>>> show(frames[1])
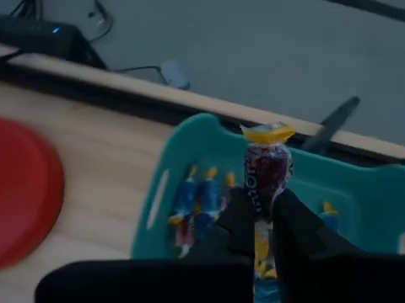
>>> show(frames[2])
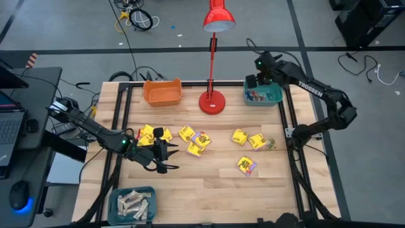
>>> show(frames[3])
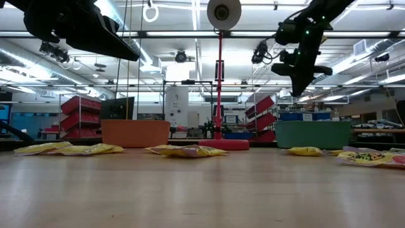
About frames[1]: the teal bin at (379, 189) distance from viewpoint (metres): 0.222
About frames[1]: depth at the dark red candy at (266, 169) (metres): 0.093
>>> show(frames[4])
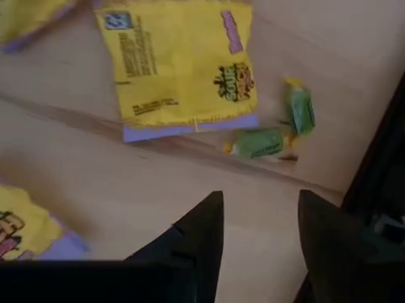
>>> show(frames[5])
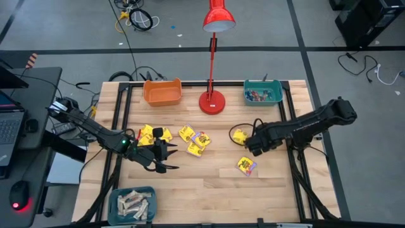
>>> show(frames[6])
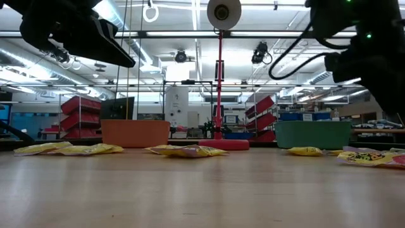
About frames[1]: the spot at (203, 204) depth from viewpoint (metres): 0.250
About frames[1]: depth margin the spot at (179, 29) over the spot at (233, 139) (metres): 0.918
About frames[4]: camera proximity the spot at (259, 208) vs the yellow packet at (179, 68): yellow packet at (179, 68)
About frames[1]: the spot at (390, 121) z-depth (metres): 1.021
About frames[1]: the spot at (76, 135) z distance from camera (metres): 0.297
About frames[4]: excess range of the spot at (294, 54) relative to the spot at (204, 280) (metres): 0.096
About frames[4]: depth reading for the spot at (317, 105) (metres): 0.177
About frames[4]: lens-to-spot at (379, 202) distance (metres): 0.184
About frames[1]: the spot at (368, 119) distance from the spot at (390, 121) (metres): 0.091
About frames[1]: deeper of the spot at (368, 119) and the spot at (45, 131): spot at (368, 119)
